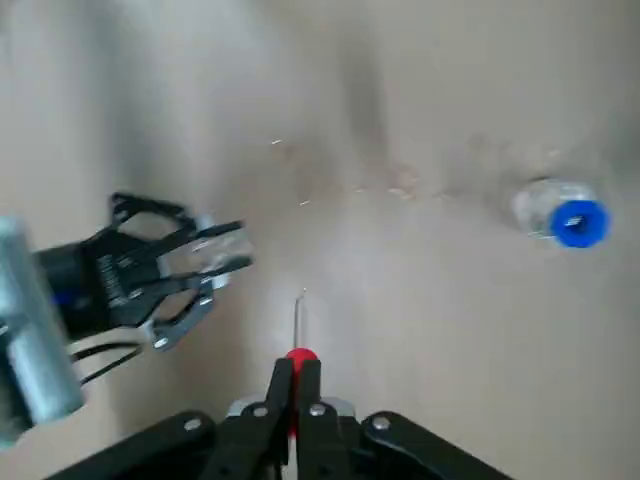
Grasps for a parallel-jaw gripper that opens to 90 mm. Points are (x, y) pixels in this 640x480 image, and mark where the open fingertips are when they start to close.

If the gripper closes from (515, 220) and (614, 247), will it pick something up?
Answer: Yes

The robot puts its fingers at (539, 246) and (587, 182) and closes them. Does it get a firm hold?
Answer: Yes

